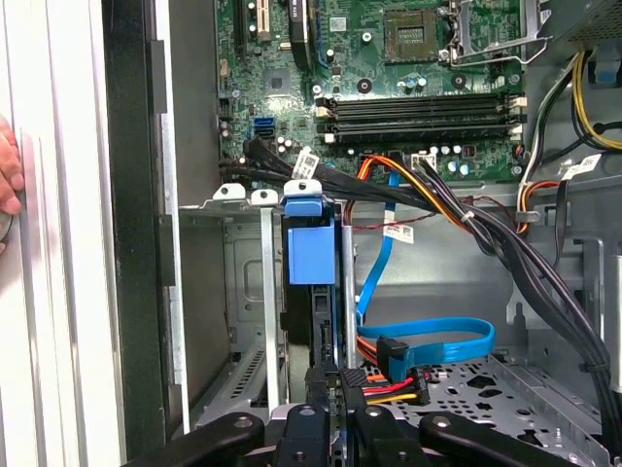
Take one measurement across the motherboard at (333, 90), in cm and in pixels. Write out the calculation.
Physical span ≈ 24.6 cm
Endpoints: (219, 90), (522, 90)
Span in pixels = 522 − 219 = 303 px
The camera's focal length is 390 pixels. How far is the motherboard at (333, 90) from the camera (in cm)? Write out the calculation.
Distance = focal length × physical span ÷ span in pixels = 390 × 24.6 ÷ 303 = 31.7 cm
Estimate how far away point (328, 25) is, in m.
0.31
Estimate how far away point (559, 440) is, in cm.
20.4
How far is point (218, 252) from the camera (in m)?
0.32
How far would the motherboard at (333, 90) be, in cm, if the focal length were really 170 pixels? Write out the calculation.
Distance = focal length × physical span ÷ span in pixels = 170 × 24.6 ÷ 303 = 13.8 cm
